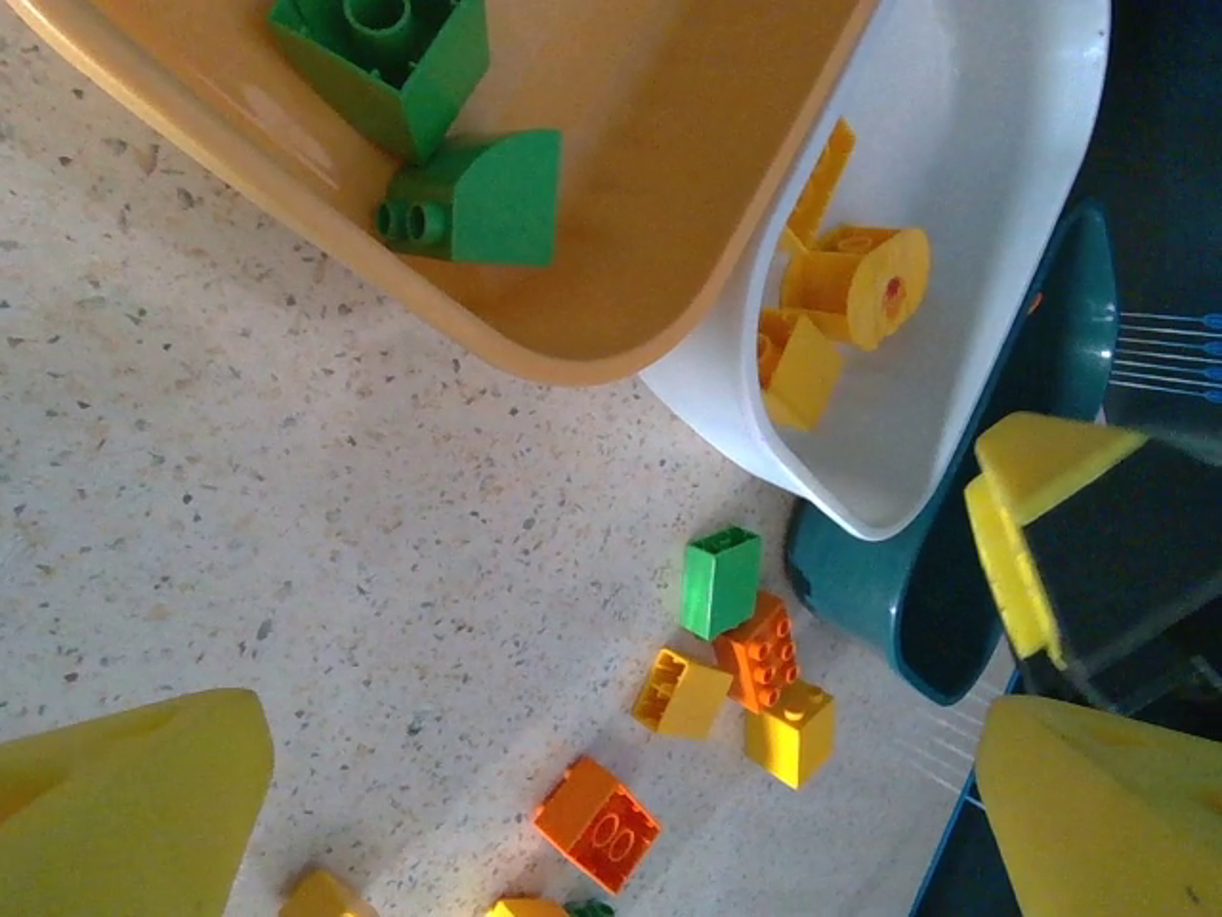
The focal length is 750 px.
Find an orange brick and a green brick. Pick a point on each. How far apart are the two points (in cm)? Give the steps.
Orange brick: pixel (596, 826), depth ~ 27.6 cm
Green brick: pixel (722, 581), depth ~ 30.2 cm
Difference in the image plane ~ 10.1 cm
Depth difference = 30.2 - 27.6 = 2.6 cm
Total distance = sqrt(difference in the image plane**2 + depth difference**2) = sqrt(10.1**2 + 2.6**2) = 10.4 cm
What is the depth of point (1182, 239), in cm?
46.8
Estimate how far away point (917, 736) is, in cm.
56.7
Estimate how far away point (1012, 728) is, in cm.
8.5
